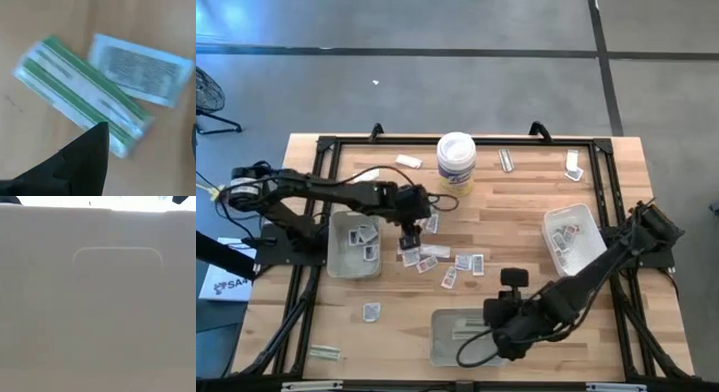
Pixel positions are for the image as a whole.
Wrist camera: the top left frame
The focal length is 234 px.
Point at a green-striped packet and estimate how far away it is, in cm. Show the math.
Location: (82, 95)
Opposite edges: (27, 51), (141, 139)
Apparent span = √((141 - 27)² + (139 - 51)²) = 144 px
True span ≈ 9.2 cm
Depth = focal length × true span / apparent span = 234 × 9.2 / 144 = 14.9 cm
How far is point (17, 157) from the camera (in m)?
0.15
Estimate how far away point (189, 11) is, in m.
0.15
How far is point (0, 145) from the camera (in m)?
0.15
